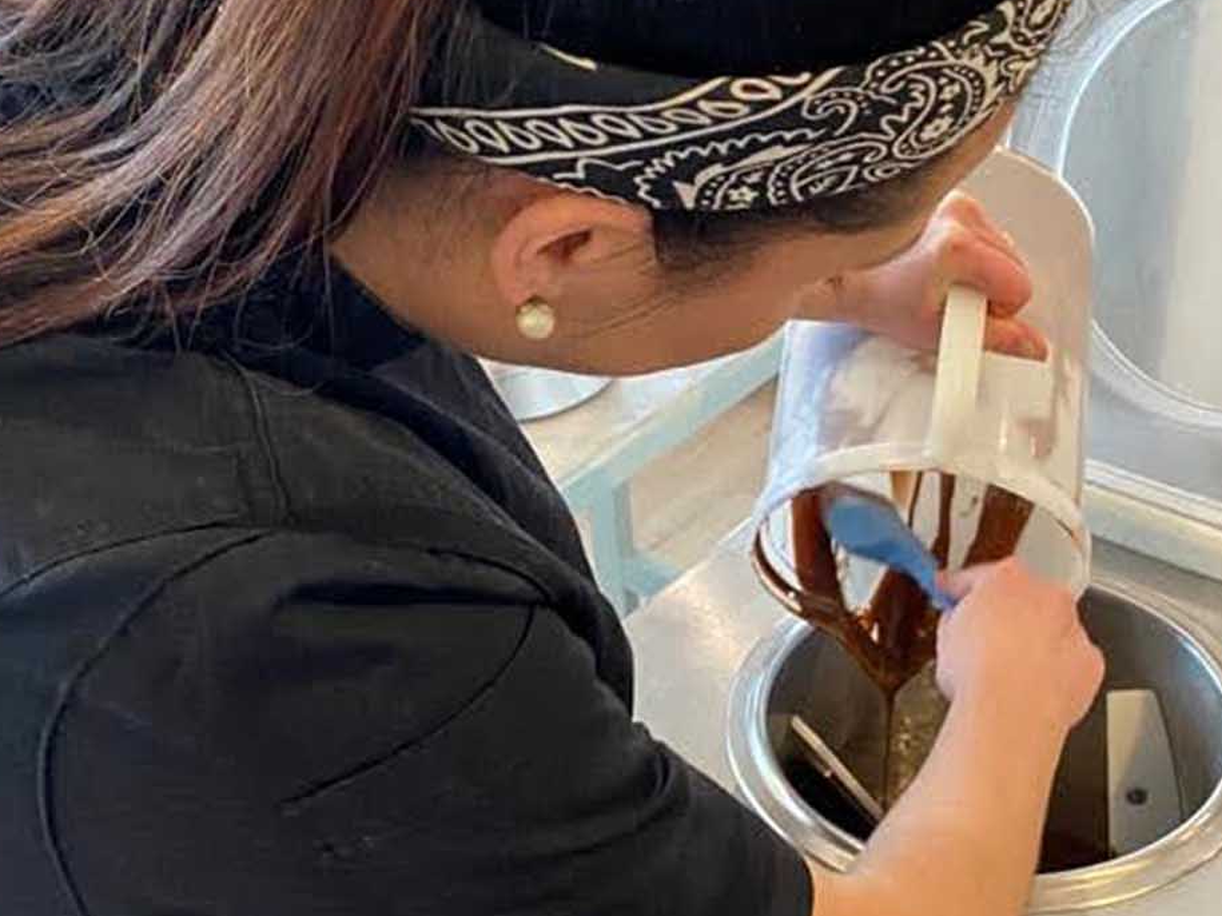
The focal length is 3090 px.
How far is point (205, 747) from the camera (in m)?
0.99
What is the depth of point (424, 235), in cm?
106.1
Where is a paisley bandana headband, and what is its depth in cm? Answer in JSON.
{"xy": [763, 107], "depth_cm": 100.9}
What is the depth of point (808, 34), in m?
1.00
